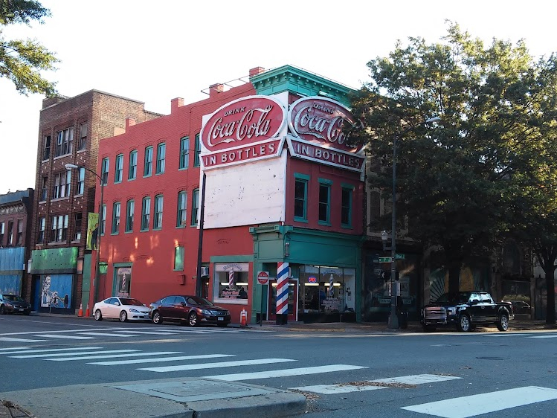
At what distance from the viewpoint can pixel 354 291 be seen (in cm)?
3345

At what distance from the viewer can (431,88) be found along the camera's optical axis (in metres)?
31.0

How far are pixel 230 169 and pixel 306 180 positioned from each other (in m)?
4.36

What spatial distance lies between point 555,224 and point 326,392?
25504 mm

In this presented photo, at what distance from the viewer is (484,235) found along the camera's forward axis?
30327 mm

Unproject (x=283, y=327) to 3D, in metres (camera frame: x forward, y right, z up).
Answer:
(28.00, 0.23, -5.31)

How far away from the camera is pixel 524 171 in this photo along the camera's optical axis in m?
29.2

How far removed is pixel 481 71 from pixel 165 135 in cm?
1918

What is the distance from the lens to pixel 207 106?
118 ft

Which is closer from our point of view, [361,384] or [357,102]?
[361,384]

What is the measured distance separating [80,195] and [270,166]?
20.8 m

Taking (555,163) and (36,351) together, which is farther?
(555,163)

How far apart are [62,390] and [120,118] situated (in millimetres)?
42982

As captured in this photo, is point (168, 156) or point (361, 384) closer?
point (361, 384)

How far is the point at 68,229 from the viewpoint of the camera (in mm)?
47046

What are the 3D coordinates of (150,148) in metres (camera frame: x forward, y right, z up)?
(40.48, -8.28, 3.92)

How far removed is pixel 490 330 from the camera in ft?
98.4

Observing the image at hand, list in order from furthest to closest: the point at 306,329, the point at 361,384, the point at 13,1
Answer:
the point at 306,329
the point at 13,1
the point at 361,384

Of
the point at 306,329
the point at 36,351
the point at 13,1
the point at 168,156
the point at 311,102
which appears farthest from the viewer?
the point at 168,156

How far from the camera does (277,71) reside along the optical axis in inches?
1225

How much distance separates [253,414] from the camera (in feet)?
21.7

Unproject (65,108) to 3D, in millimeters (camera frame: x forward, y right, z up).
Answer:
(49543, -16853, 7925)

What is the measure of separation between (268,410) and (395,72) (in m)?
26.3
